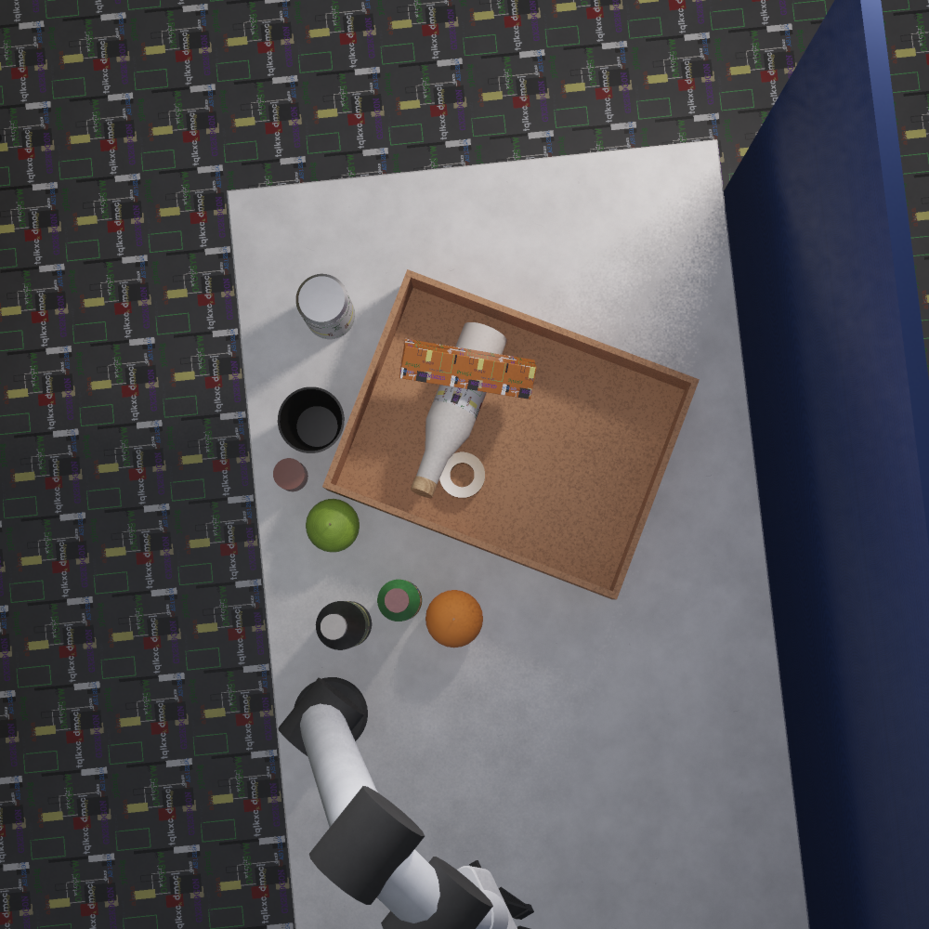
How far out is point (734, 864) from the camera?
2.17 metres

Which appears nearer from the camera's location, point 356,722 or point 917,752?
point 917,752

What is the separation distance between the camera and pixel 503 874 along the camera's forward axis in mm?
2178

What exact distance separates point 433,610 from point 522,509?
0.602ft

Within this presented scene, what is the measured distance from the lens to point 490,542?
2210 millimetres

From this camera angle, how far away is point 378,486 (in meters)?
2.22

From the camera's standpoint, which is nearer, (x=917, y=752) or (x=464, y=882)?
(x=464, y=882)

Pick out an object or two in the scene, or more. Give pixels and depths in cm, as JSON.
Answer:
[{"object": "can", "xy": [325, 306], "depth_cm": 211.7}]

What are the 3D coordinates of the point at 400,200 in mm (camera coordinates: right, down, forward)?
(-85, -353, 2251)

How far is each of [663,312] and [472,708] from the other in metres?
0.58

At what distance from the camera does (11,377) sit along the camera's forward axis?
312.8 cm

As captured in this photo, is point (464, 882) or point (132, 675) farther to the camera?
point (132, 675)

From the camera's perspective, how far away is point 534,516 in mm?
2212

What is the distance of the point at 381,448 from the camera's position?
2.22 metres

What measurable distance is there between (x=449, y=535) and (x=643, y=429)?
299 millimetres

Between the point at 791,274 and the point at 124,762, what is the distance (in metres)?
1.59

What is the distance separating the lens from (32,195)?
3.15m

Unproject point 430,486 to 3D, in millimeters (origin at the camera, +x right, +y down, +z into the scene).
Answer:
(-43, 28, 2134)
